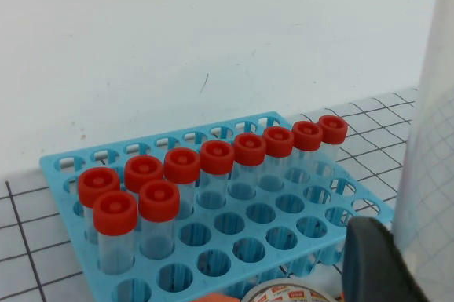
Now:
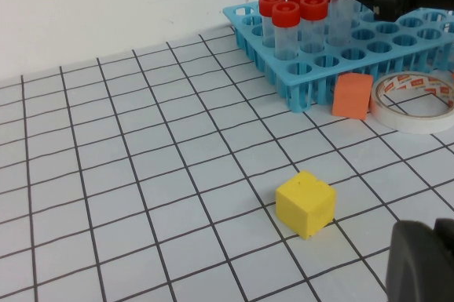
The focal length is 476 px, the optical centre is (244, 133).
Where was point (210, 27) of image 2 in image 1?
[28, 170]
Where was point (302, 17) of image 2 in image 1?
[141, 216]
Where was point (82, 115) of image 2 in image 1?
out of view
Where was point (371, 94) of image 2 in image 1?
out of view
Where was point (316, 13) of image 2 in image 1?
[162, 212]
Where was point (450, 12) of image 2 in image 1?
[334, 188]
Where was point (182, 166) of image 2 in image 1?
out of view
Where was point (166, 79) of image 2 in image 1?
out of view
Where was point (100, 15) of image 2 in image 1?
out of view
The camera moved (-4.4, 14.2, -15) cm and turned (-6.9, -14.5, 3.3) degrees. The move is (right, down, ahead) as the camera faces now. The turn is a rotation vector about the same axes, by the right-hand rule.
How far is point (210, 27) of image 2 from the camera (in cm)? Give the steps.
Same point in image 1: (28, 170)
Lens distortion: small
With the camera's turn undone = (28, 170) rotated by (6.9, 14.5, -3.3) degrees = (162, 120)
Shift in y = 120 - 27 = 93 px
Pixels from centre = 120 - 133 = -13 px
Depth = (focal length * move down - pixels from centre * move ahead) / shift = (476 * 14.2 - (-13) * (-15)) / 93 = (6759.2 - 195) / 93 = 6564.2 / 93 = 70.6 cm
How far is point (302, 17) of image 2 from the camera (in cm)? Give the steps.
Same point in image 1: (141, 216)
Lens distortion: small
With the camera's turn undone = (141, 216) rotated by (6.9, 14.5, -3.3) degrees = (267, 159)
Shift in y = 159 - 17 = 142 px
Pixels from centre = 159 - 133 = 26 px
Depth = (focal length * move down - pixels from centre * move ahead) / shift = (476 * 14.2 - 26 * (-15)) / 142 = (6759.2 - (-390)) / 142 = 7149.2 / 142 = 50.3 cm
